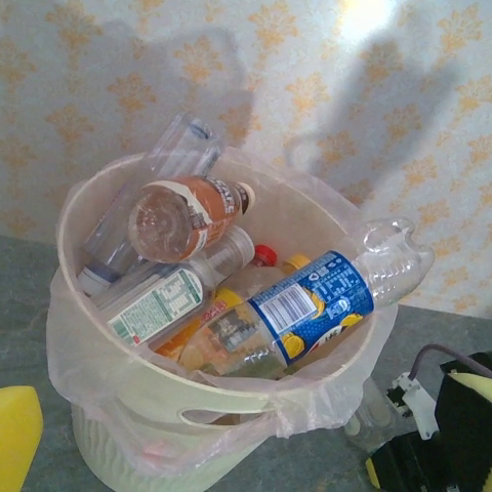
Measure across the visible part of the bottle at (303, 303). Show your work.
True span: about 5.2 cm
Opposite edges: (287, 277), (326, 340)
Span in the image = sqrt((326 - 287)^2 + (340 - 277)^2) = 74 px
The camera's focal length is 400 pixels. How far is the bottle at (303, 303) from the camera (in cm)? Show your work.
Depth = focal length * true span / span in the image = 400 * 5.2 / 74 = 28.1 cm
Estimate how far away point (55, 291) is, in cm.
26.0
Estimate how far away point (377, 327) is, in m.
0.310
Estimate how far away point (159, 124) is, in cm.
53.0
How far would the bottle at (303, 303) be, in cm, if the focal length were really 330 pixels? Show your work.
Depth = focal length * true span / span in the image = 330 * 5.2 / 74 = 23.2 cm
